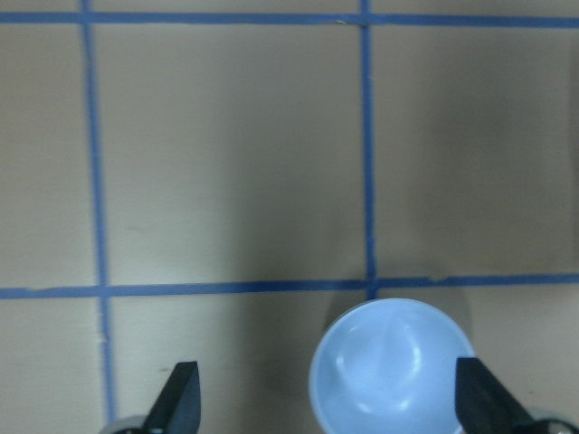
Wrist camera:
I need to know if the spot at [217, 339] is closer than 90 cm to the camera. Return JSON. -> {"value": true}
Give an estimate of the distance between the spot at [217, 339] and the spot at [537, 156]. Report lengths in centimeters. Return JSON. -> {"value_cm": 34.5}
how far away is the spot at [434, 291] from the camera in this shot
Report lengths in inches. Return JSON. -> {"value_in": 15.6}
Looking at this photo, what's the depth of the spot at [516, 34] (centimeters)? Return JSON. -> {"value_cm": 38.9}
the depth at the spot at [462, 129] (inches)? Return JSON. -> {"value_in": 15.3}
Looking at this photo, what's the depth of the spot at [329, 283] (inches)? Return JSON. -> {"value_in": 15.4}
